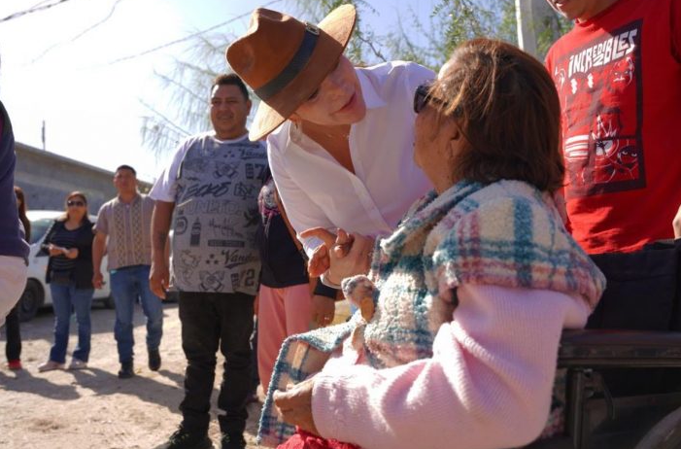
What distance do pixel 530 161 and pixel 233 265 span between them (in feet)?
9.11

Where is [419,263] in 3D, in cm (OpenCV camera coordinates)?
(16, 8, 147)

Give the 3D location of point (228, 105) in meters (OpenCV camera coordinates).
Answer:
(-0.65, -0.70, 4.21)

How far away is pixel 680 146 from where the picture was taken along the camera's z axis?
6.84 ft

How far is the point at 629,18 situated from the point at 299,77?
3.36 feet

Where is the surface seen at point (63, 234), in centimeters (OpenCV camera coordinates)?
(-296, 11, 777)

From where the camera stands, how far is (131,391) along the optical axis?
623 cm

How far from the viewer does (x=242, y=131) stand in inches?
170

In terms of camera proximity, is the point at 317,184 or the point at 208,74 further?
the point at 208,74

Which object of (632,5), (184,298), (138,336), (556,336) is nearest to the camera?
(556,336)

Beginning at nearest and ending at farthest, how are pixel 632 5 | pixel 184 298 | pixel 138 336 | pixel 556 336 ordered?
pixel 556 336 < pixel 632 5 < pixel 184 298 < pixel 138 336

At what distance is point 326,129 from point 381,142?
0.20 m

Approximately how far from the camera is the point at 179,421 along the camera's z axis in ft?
17.1

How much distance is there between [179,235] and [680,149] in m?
2.81

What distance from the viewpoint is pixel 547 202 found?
4.90 ft

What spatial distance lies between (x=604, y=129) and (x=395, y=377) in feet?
4.01

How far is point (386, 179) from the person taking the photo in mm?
2412

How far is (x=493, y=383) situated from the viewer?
123 centimetres

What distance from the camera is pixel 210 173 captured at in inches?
162

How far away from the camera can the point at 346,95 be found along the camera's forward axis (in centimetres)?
227

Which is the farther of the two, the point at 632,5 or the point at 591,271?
the point at 632,5

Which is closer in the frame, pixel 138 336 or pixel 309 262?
pixel 309 262

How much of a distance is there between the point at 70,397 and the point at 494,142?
5474mm
